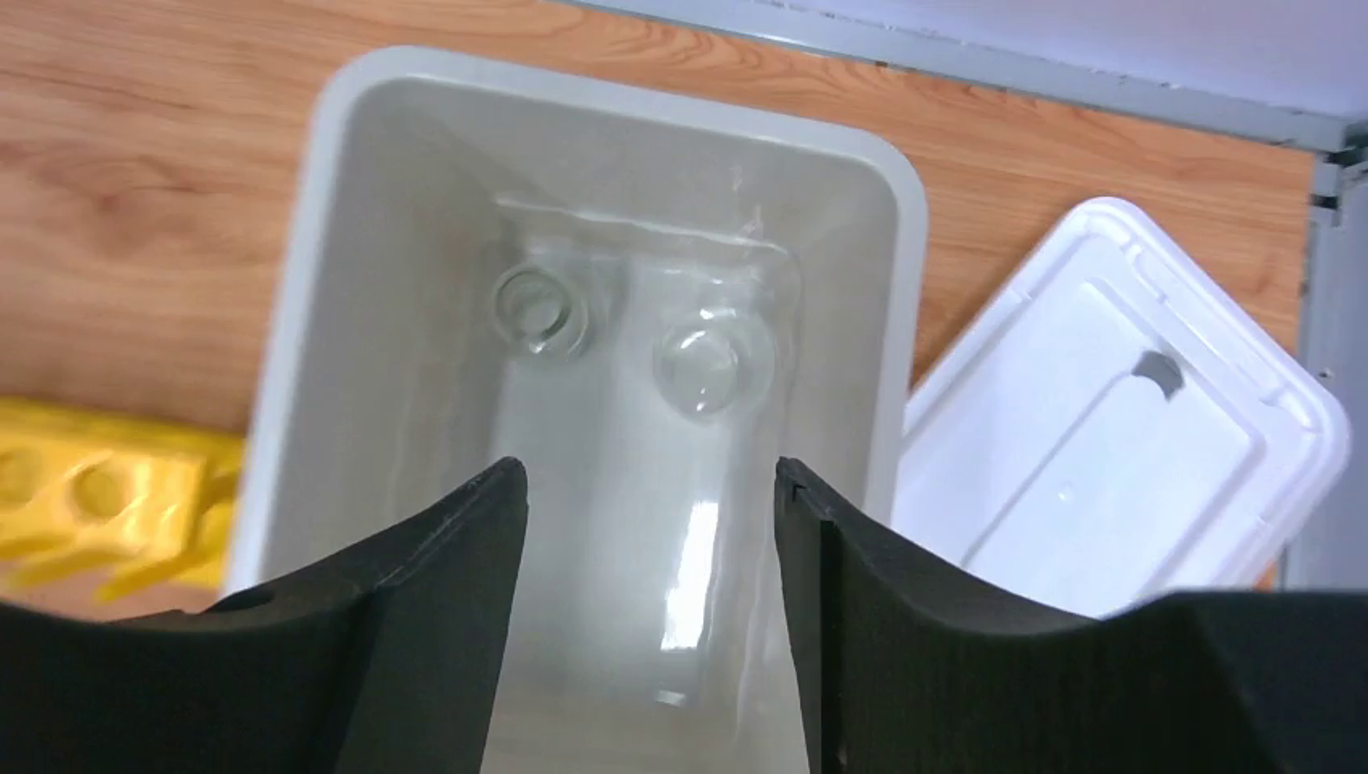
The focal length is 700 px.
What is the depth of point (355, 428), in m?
0.271
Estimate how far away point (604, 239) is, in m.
0.360
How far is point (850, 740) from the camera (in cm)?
8.3
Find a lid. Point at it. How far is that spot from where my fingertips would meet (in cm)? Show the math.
Where the fingertips would meet: at (649, 474), depth ≈ 14.9 cm
Lid: at (1128, 439), depth ≈ 40.1 cm
Ahead = object depth − fingertip depth = 40.1 − 14.9 = 25.2 cm
Right of the fingertips ≈ 26.9 cm
Down from the fingertips ≈ 1.3 cm
Distance = √(ahead² + right² + down²) = √(25.2² + 26.9² + 1.3²) = 36.9 cm
